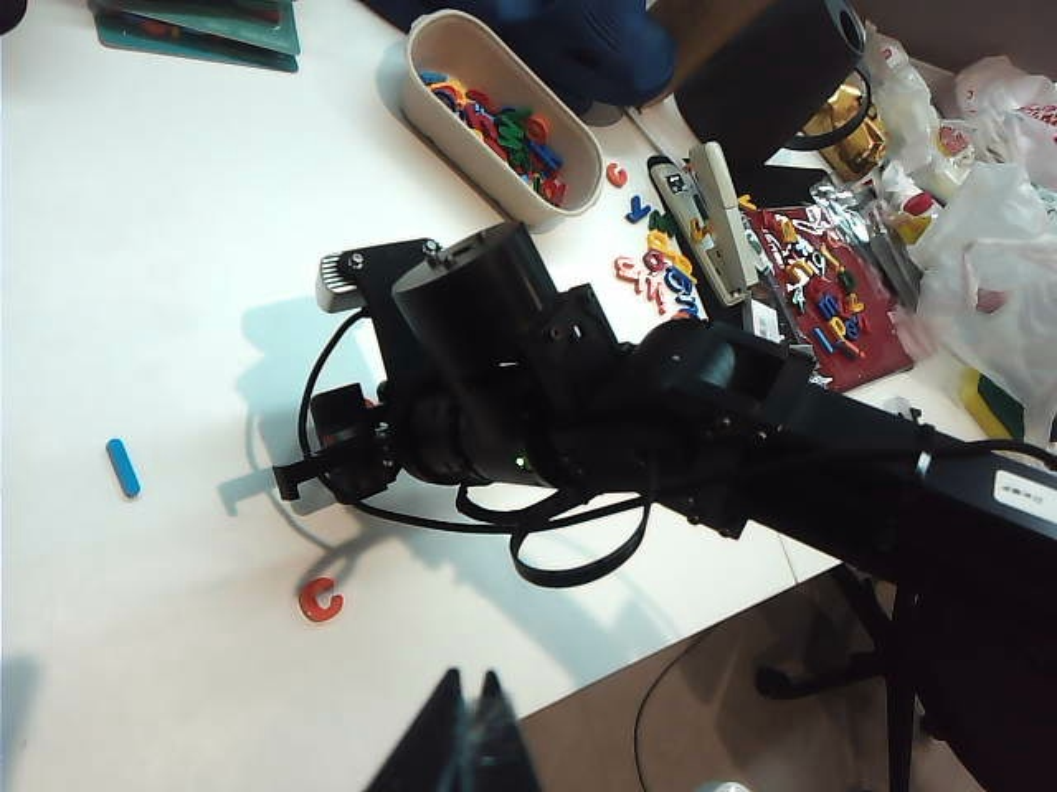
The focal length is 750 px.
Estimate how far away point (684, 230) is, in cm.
75.9
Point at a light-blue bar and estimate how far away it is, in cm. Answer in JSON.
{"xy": [124, 467], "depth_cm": 39.3}
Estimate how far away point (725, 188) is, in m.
0.73
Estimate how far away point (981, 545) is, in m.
0.24
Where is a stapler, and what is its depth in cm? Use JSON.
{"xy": [719, 205], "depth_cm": 73.3}
